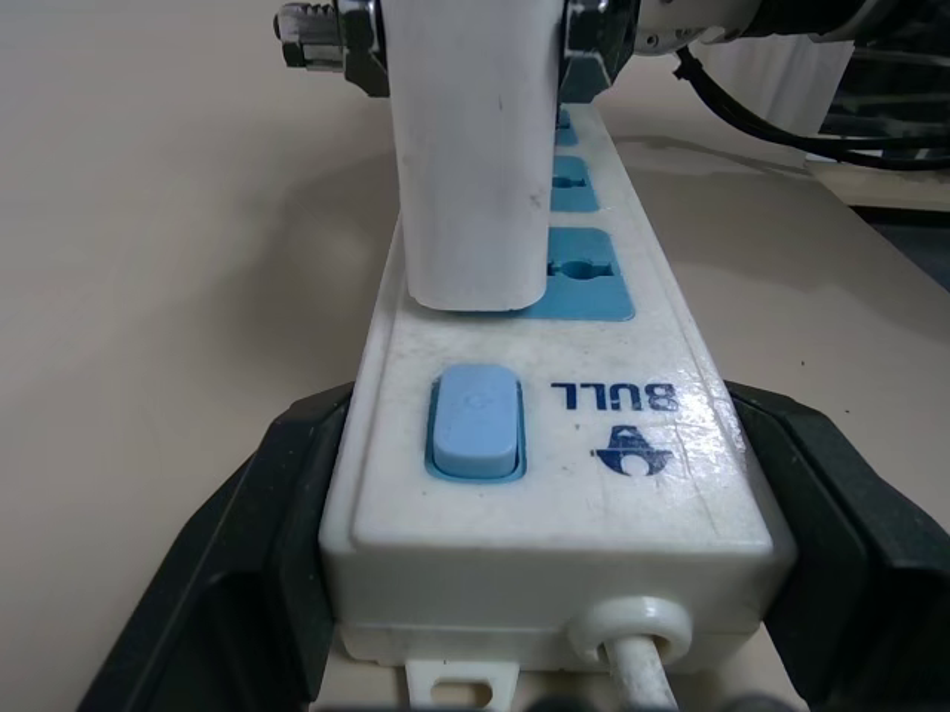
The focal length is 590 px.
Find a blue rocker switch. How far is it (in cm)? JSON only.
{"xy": [475, 423], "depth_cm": 7.7}
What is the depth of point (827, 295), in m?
0.187
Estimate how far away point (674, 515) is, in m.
0.071
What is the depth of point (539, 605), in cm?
7.4
